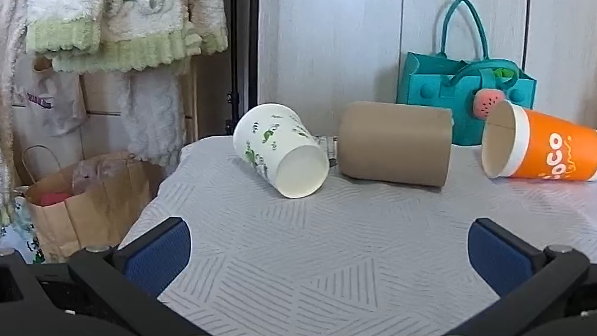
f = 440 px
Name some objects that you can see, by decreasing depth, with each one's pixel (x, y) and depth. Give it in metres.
1. white tote bag: [54, 100]; 1.042 m
2. brown paper bag: [103, 214]; 0.869 m
3. brown cylinder: [394, 142]; 0.389 m
4. white paper cup: [272, 138]; 0.379 m

